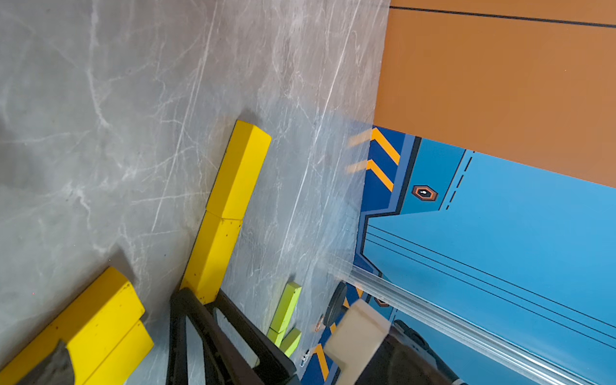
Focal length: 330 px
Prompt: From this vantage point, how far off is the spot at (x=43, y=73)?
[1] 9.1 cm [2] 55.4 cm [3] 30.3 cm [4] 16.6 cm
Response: [1]

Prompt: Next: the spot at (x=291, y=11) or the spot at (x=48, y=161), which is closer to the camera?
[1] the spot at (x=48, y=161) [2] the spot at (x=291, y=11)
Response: [1]

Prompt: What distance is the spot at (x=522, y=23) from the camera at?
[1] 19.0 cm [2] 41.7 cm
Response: [2]

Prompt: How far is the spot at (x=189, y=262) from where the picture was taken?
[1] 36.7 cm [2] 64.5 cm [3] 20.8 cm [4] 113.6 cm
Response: [3]

